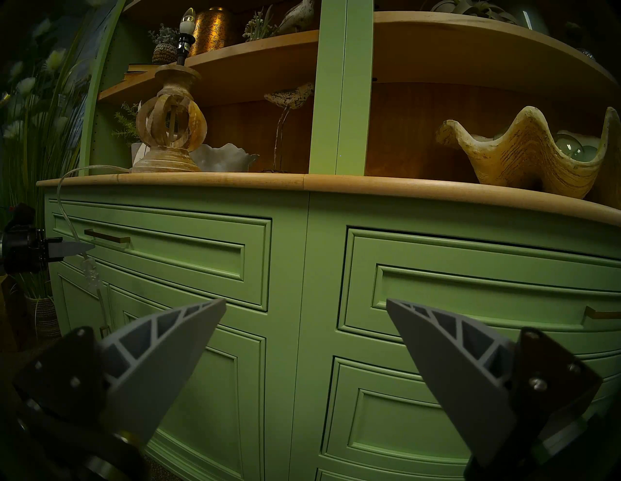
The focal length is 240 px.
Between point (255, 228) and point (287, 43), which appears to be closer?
point (255, 228)

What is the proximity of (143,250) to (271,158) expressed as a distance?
0.489 m

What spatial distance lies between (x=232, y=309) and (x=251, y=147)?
1.987 feet

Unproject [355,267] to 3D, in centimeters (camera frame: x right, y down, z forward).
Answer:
(6.1, 3.6, 29.1)

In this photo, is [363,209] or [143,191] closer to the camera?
[363,209]

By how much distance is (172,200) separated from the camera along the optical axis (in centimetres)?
37.5

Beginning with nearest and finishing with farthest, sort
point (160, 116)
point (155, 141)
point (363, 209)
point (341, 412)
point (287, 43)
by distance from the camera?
point (363, 209)
point (341, 412)
point (160, 116)
point (155, 141)
point (287, 43)

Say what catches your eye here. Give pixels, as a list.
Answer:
- small inline switch [92,278]

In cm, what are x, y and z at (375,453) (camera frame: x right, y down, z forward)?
(10.7, 33.5, 31.0)

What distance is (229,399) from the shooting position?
15.46 inches

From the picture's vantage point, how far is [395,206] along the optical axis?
267mm

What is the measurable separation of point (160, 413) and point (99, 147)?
1.031 meters

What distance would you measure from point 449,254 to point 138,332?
0.933 feet

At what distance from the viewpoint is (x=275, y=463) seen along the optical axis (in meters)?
0.377

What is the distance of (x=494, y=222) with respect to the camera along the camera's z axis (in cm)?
23.4

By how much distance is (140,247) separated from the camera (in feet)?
1.392

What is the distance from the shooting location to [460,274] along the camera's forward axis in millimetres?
253

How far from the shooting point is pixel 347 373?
311mm
